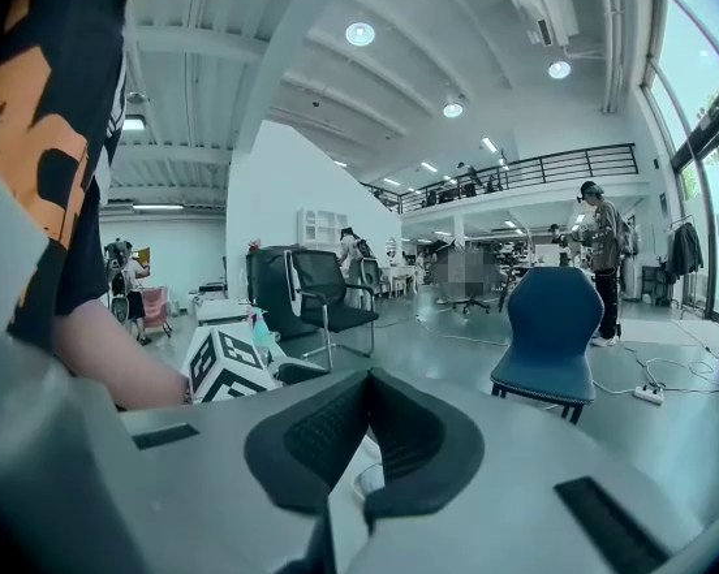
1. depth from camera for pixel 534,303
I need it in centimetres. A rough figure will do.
74 centimetres
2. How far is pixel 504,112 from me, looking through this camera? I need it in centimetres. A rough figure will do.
373 centimetres
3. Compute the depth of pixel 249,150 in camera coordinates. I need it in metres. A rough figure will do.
2.09 metres
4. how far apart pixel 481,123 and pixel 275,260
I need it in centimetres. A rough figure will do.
727 centimetres
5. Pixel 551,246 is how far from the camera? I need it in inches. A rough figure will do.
58 inches
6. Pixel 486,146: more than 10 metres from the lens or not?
no
